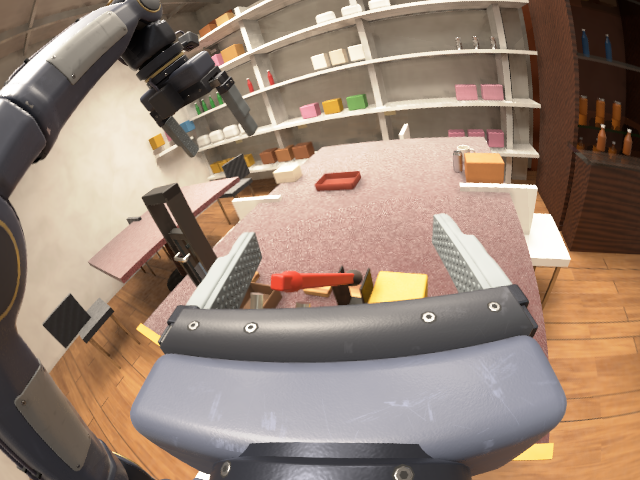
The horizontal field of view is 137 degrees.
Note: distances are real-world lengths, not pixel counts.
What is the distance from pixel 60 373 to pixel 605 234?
556.0cm

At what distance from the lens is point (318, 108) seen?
2930 millimetres

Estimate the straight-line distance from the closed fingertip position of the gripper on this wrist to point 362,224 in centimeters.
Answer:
109.7

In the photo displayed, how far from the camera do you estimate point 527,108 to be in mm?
2016

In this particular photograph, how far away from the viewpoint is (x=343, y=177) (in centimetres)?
174.4

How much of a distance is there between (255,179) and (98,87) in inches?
119.16

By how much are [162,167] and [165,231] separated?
10.730 ft

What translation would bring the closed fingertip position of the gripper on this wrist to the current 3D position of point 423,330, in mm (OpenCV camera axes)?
(12, 25, -100)

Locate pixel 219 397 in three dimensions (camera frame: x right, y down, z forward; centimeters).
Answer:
(-2.3, 3.7, 5.2)

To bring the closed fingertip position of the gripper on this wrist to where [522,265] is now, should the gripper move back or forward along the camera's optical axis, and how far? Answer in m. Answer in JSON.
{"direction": "forward", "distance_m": 0.596}

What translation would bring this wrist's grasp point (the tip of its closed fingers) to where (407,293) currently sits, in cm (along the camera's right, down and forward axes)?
(20.5, 13.7, 47.6)

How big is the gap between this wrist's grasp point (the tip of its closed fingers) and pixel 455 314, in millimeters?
103

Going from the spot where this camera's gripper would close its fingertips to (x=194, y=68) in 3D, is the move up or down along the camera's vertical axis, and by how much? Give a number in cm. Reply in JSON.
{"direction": "up", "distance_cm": 19.3}

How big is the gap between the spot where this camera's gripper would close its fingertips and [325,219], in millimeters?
1212

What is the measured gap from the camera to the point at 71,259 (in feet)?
7.420

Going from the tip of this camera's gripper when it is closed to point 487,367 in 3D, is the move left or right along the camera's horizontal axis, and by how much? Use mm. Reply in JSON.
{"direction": "right", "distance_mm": 23}

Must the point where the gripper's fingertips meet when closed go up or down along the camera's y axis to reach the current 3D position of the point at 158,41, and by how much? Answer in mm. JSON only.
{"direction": "up", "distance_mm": 225}

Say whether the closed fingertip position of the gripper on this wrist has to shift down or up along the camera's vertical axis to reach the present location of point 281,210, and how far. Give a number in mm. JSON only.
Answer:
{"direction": "up", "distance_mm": 177}

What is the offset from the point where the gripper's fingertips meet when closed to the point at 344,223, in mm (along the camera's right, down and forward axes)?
(104, -78, 1128)

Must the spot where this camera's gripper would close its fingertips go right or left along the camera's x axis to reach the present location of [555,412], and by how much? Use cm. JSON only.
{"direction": "right", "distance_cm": 3.5}
